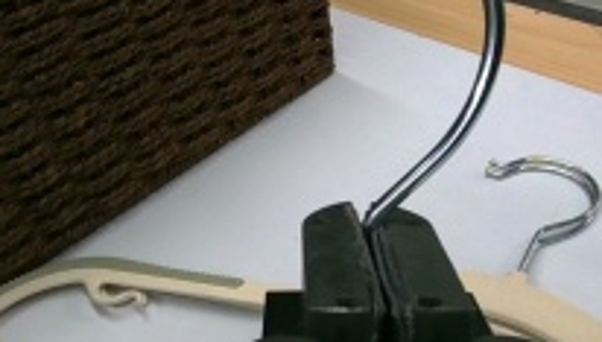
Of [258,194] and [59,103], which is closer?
[59,103]

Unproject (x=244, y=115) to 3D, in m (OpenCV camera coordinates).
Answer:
(-0.031, -0.030, 0.350)

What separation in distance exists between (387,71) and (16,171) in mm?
215

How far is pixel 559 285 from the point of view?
24.8cm

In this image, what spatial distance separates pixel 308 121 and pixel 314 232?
26.5 centimetres

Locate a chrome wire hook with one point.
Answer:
(495, 30)

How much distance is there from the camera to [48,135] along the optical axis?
10.94 inches

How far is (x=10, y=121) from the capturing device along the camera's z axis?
265mm

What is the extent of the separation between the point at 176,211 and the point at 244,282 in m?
0.069

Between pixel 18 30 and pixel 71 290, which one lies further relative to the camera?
pixel 71 290

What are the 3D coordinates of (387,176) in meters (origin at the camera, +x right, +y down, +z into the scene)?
(0.043, 0.003, 0.313)

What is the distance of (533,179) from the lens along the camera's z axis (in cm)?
29.6

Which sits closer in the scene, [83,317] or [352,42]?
[83,317]

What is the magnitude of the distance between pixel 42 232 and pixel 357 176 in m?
0.152

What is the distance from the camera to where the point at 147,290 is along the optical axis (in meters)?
0.277

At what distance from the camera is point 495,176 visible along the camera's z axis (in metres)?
0.301

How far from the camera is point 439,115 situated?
34.5 cm

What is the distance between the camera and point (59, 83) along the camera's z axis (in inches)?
10.74
